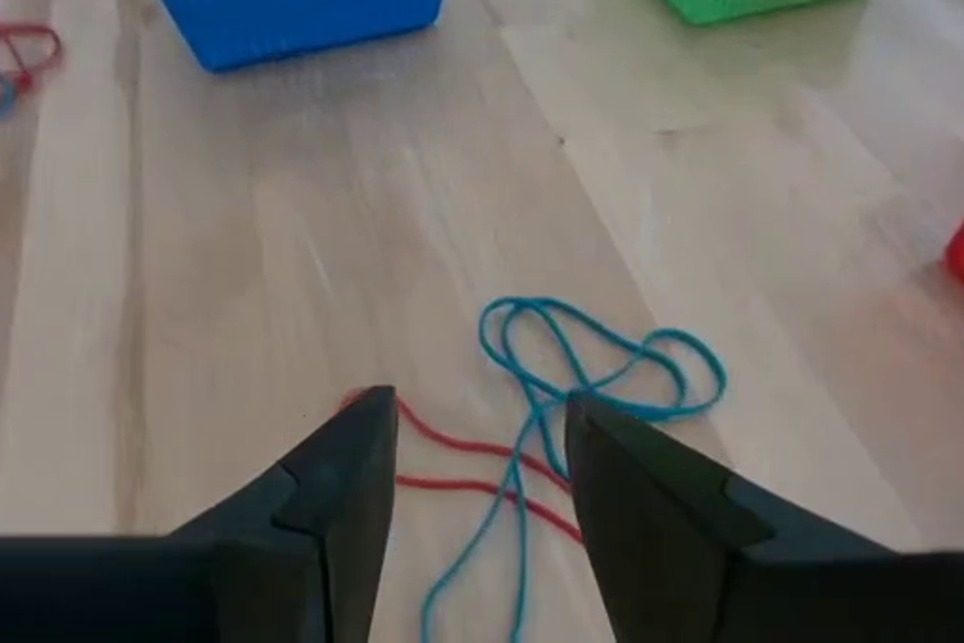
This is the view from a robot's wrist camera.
[INFO] the blue basket at column 257, row 12 depth (from camera): 284 mm
[INFO] lateral correction for the blue basket at column 257, row 12: Left by 91 mm
[INFO] Up/down to aim the jaws at the blue basket at column 257, row 12 (camera frame): Up
